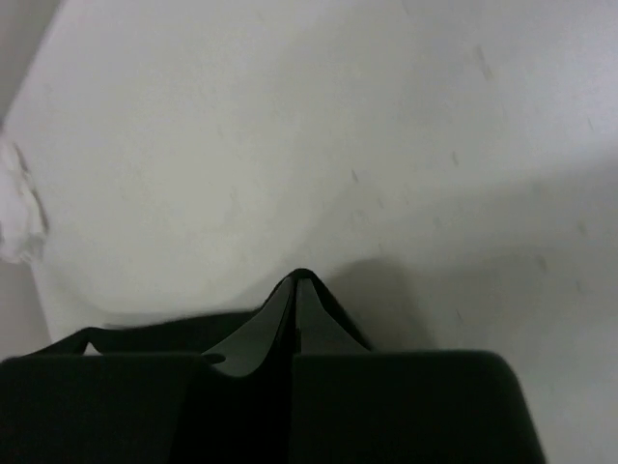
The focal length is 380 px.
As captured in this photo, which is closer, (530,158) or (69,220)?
(530,158)

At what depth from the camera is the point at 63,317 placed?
58.5cm

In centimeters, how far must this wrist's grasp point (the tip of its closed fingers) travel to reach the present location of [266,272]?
11.0

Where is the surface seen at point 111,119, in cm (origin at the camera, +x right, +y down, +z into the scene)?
(-19.1, -11.1, 36.1)

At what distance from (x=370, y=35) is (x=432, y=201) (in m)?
0.084

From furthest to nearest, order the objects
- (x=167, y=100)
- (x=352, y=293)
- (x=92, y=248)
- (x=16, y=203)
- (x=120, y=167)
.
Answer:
(x=16, y=203) > (x=92, y=248) > (x=120, y=167) > (x=167, y=100) > (x=352, y=293)

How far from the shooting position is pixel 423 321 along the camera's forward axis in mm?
189

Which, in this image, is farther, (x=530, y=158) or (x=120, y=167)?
(x=120, y=167)

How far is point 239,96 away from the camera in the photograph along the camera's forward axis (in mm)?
243

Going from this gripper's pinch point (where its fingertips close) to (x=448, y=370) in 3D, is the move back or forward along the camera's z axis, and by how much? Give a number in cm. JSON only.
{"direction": "back", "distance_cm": 11.7}

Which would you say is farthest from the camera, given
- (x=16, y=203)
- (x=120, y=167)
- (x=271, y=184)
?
(x=16, y=203)

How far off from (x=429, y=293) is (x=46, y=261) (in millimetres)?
620

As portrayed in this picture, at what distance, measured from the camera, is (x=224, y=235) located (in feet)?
0.916

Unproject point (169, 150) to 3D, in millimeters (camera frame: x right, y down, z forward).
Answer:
(-114, -69, 306)

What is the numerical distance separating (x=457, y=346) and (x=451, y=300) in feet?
0.075

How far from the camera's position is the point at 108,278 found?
0.437 meters

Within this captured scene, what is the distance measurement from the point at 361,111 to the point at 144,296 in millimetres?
303

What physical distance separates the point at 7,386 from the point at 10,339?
83.0 cm

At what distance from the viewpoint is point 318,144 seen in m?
0.211

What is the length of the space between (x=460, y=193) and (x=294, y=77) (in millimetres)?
112

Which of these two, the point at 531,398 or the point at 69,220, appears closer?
the point at 531,398

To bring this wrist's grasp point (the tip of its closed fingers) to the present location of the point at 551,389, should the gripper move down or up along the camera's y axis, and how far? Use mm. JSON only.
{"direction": "down", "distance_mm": 45}

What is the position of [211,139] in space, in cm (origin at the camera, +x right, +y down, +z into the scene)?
(-7.0, -6.8, 26.9)

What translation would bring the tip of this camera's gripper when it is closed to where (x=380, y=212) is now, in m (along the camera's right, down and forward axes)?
(0.041, -0.031, 0.044)

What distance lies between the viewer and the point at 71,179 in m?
0.455

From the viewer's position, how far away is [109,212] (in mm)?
402

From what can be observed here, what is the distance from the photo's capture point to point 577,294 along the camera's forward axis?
5.70 inches
